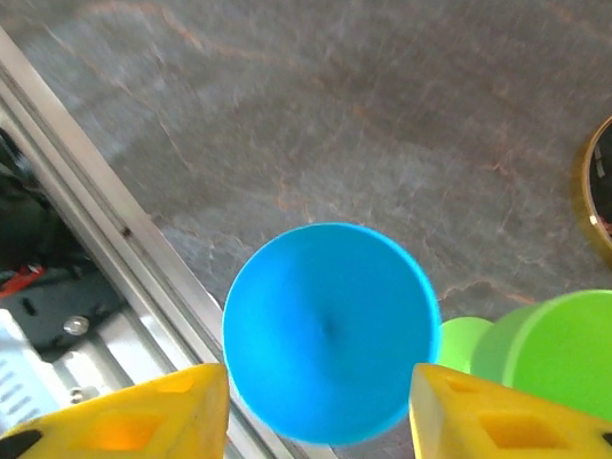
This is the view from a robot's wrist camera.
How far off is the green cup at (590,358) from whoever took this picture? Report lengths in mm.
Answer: 212 mm
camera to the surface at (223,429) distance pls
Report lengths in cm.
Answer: 9.1 cm
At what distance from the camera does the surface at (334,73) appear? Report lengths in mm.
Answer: 379 mm
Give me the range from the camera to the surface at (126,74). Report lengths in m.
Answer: 0.385 m
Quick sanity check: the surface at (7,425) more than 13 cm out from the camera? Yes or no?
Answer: yes
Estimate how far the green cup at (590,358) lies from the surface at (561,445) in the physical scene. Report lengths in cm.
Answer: 18.3 cm
